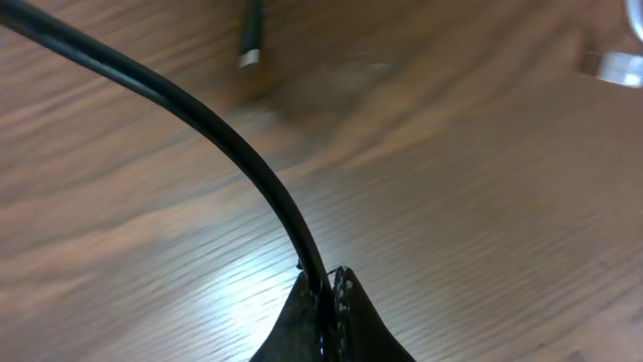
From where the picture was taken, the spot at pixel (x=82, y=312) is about 17.0 centimeters away.
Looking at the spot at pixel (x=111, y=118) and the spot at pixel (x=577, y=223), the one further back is the spot at pixel (x=577, y=223).
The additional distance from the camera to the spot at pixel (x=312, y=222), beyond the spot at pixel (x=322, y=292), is 9.9 centimeters.
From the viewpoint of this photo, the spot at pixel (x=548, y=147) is 18.7 centimeters away.
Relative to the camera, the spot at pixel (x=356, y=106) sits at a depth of 16.8 centimeters.
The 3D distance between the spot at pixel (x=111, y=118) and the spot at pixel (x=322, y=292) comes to 13.7 centimeters.
